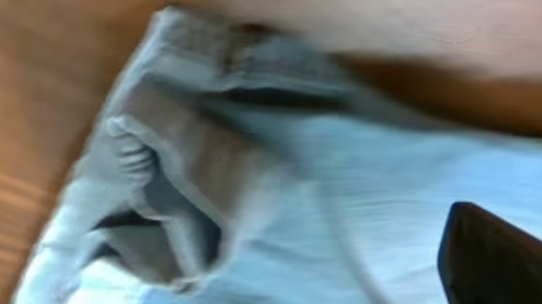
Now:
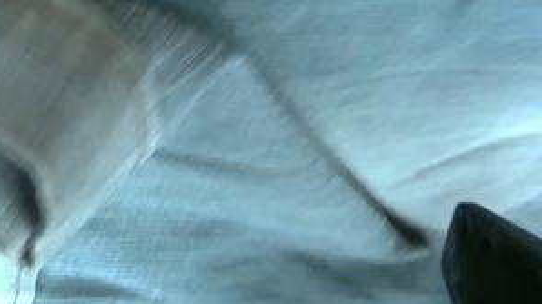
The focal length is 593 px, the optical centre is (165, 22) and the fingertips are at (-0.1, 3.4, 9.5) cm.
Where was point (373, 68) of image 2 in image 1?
[384, 194]
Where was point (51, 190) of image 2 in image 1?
[226, 244]
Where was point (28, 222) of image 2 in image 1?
[202, 264]
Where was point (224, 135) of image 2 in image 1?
[287, 229]
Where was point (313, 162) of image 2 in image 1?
[339, 255]
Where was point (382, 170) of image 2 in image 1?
[383, 268]
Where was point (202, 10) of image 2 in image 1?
[283, 150]
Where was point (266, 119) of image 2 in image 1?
[315, 221]
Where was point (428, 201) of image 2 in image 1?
[411, 298]
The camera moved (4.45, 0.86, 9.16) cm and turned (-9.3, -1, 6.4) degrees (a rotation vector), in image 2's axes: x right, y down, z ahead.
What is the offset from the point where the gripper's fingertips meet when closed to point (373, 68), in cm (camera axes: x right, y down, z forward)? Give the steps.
Same point in image 1: (384, 194)
Lens distortion: small, but the shift is too small to rely on once the turn is undone
Estimated depth ~ 16.8 cm
Right of the camera = (x - centre x) * depth / focal length = (373 - 165) * 16.8 / 593 = 5.9 cm
Down from the camera = (y - centre y) * depth / focal length = (68 - 22) * 16.8 / 593 = 1.3 cm
Offset = (right, down, depth) - fingertips = (5.9, 1.3, 16.8) - (-0.1, 3.4, 9.5) = (6.0, -2.1, 7.3) cm
Would the fingertips close on that exact spot? no
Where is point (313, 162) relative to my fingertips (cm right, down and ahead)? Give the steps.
Same point in image 1: (339, 255)
Lens distortion: small
Corrected for the turn = (339, 255) rotated by (9.3, 1, -6.4) degrees = (361, 131)
Shift in x = 361 - 313 = 48 px
Pixels from centre = 361 - 165 = 196 px
Depth = (focal length * move right - pixels from centre * move ahead) / shift = (593 * 4.45 - 196 * 9.16) / 48 = (2638.85 - 1795.36) / 48 = 843.49 / 48 = 17.6 cm
Right of the camera = (x - centre x) * depth / focal length = (313 - 165) * 17.6 / 593 = 4.4 cm
Down from the camera = (y - centre y) * depth / focal length = (162 - 22) * 17.6 / 593 = 4.2 cm
Offset = (right, down, depth) - fingertips = (4.4, 4.2, 17.6) - (-0.1, 3.4, 9.5) = (4.5, 0.8, 8.1) cm
Would the fingertips close on that exact spot? no
